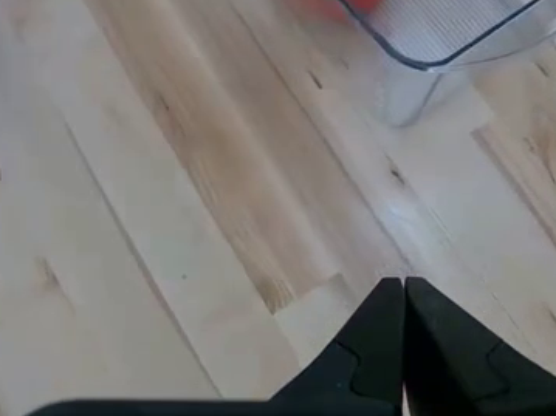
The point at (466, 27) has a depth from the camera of 12.1in.
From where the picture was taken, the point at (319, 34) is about 12.4in away.
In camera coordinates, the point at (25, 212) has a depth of 12.0in.
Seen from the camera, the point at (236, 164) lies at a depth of 11.8in.
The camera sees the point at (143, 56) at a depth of 12.7in.
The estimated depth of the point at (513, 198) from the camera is 11.0in.
